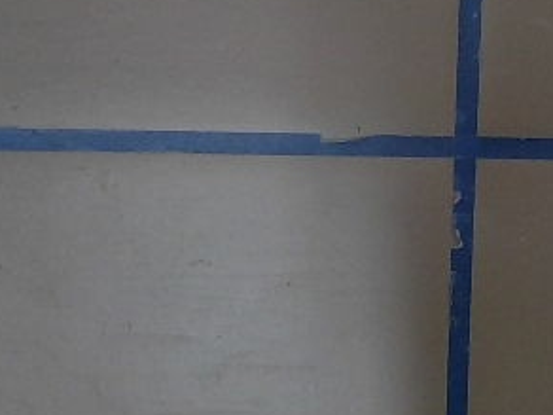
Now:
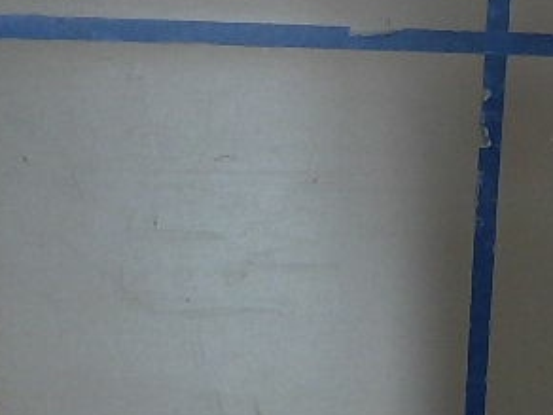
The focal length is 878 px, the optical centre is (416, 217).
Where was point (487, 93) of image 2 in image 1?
[458, 196]
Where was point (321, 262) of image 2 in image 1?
[295, 364]
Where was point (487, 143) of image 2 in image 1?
[459, 244]
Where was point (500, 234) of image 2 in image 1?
[474, 332]
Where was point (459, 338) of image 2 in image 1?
out of view
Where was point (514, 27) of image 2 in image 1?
[482, 132]
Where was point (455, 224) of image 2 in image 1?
[429, 324]
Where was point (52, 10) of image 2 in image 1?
[27, 122]
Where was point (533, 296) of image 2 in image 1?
[508, 394]
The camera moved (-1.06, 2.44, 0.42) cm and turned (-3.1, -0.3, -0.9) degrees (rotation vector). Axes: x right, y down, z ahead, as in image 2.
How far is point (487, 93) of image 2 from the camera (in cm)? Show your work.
Same point in image 1: (458, 196)
Lens distortion: small
With the camera's turn undone = (458, 196) rotated by (3.1, 0.3, 0.9) degrees = (463, 149)
Disparity in y = 149 - 93 = 56 px
Pixels from centre = 149 - 217 = -68 px
Depth = (focal length * move down - pixels from centre * move ahead) / disparity = (878 * 2.44 - (-68) * 0.42) / 56 = (2142.32 - (-28.56)) / 56 = 2170.88 / 56 = 38.8 cm
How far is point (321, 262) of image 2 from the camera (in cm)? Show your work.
Same point in image 1: (295, 364)
Lens distortion: small
With the camera's turn undone = (295, 364) rotated by (3.1, 0.3, 0.9) degrees = (299, 314)
Disparity in y = 314 - 262 = 52 px
Pixels from centre = 314 - 217 = 97 px
Depth = (focal length * move down - pixels from centre * move ahead) / disparity = (878 * 2.44 - 97 * 0.42) / 52 = (2142.32 - 40.74) / 52 = 2101.58 / 52 = 40.4 cm
